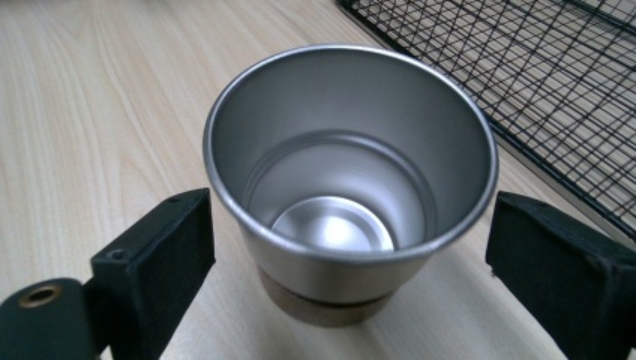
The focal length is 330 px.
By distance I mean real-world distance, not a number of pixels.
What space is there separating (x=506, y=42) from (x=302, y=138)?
234mm

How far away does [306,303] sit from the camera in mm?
117

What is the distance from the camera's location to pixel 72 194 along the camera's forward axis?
0.17 m

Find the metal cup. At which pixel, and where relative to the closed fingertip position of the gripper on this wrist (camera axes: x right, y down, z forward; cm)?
(350, 186), offset (0.6, -0.3, 4.1)

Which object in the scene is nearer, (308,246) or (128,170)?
(308,246)

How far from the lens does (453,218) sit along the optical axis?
9.8 centimetres

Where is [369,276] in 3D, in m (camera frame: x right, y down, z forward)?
(0.012, 0.023, 0.077)

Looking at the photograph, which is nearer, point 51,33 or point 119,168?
point 119,168

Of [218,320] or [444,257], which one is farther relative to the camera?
[444,257]

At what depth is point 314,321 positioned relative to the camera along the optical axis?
0.436 ft

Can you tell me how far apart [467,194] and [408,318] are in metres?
0.07

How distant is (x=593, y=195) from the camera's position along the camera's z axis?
18.3cm

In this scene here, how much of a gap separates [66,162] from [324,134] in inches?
5.91

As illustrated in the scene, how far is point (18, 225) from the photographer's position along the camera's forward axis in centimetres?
15.8

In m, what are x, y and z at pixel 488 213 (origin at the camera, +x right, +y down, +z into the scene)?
(0.091, 0.018, 0.174)

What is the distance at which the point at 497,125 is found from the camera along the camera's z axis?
0.665 feet

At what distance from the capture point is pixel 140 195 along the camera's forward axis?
171 mm

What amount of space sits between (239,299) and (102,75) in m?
0.19
